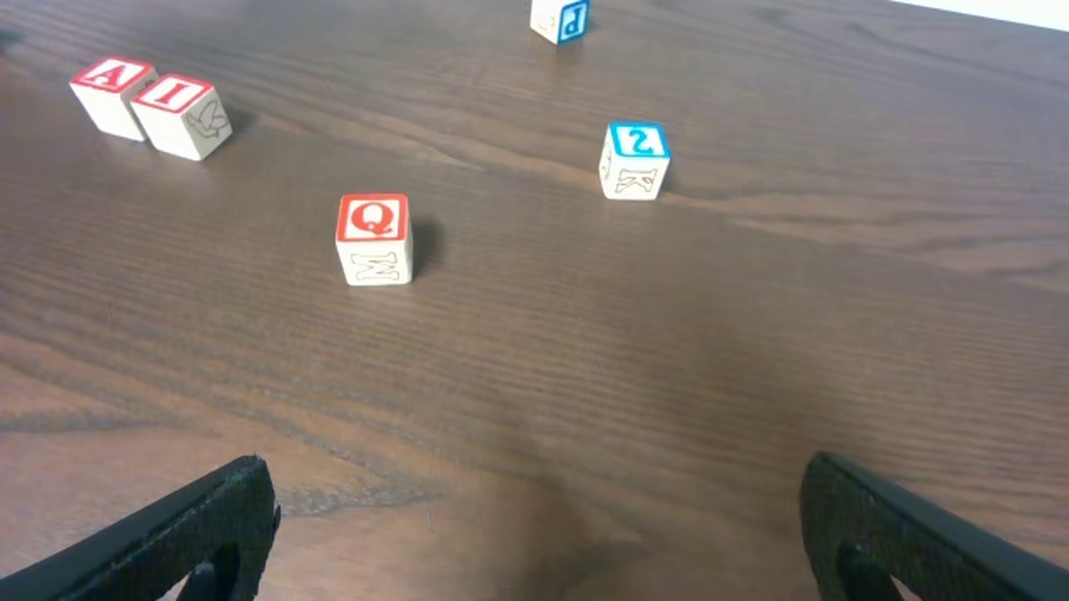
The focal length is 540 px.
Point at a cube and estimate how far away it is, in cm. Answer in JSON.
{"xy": [179, 111], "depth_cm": 27.6}
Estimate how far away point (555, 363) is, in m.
0.240
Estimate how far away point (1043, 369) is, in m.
0.259
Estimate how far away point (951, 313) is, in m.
0.277
